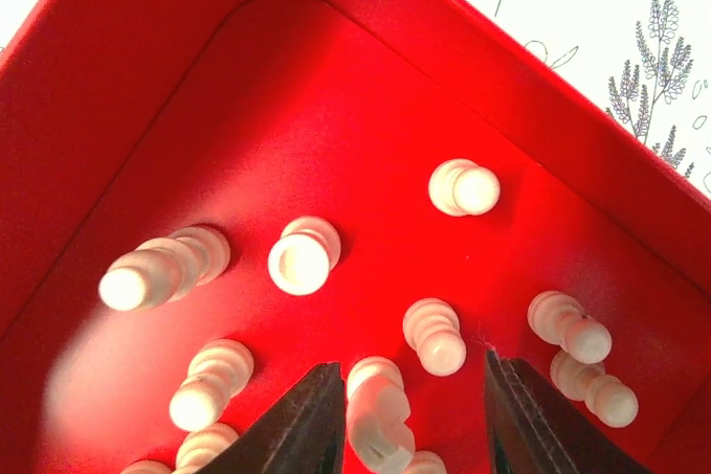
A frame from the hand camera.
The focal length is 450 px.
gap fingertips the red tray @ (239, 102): 8.7 cm
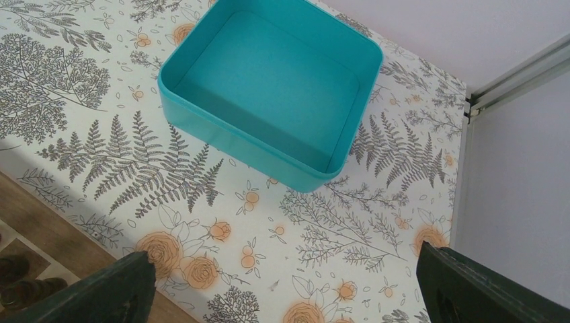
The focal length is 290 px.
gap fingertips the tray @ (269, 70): 28.7 cm
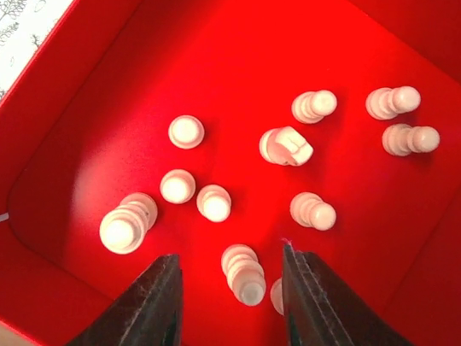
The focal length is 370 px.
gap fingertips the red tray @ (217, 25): 12.2 cm
